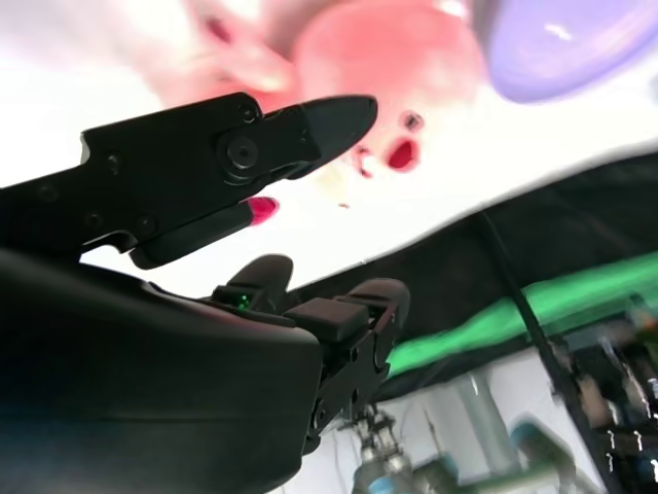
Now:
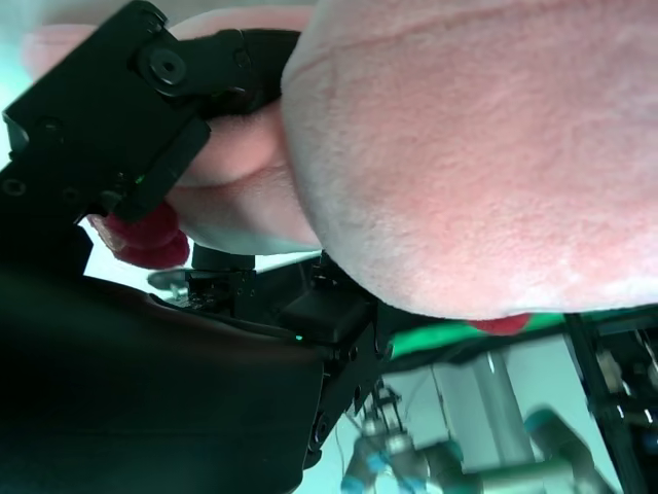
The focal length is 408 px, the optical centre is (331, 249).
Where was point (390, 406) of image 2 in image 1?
[385, 429]
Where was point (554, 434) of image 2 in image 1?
[538, 441]
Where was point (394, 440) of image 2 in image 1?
[392, 461]
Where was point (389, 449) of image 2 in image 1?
[387, 470]
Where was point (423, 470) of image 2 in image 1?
[421, 487]
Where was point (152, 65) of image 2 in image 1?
moved
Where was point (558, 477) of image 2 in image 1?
[546, 481]
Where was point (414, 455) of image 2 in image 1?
[412, 474]
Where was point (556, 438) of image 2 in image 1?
[540, 445]
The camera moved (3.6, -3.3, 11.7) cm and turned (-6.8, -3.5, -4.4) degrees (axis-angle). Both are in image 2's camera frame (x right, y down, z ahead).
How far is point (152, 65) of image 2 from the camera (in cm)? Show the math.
Match in image 1: it moved, so can't triangulate
Estimated depth ≈ 6.6 cm
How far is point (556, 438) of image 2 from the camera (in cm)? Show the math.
Match in image 1: (540, 445)
Lens distortion: small
Corrected for the turn = (540, 445) rotated by (6.8, 3.5, 4.4) degrees = (547, 409)
Parallax in y = 409 - 438 = -29 px
Pixels from centre = 409 - 249 = 160 px
Depth = (focal length · move down - pixels from centre · move ahead) / parallax = (408 · (-3.3) - 160 · 11.7) / (-29) = (-1346.4 - 1872) / (-29) = -3218.4 / (-29) = 111.0 cm
